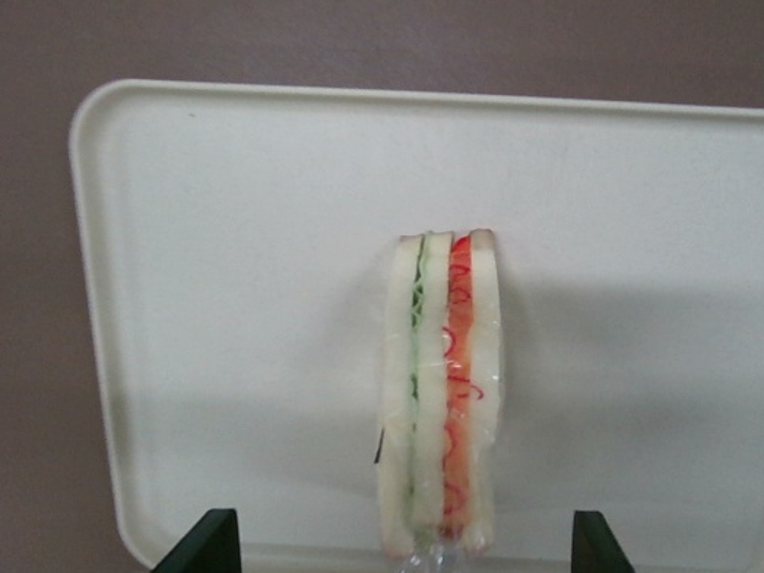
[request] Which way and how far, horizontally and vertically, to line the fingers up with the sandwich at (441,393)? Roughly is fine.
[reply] right 1cm; up 2cm
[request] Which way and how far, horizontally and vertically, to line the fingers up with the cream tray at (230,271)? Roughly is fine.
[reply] left 10cm; up 6cm
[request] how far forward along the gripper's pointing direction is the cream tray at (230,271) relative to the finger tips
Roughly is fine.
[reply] approx. 14cm
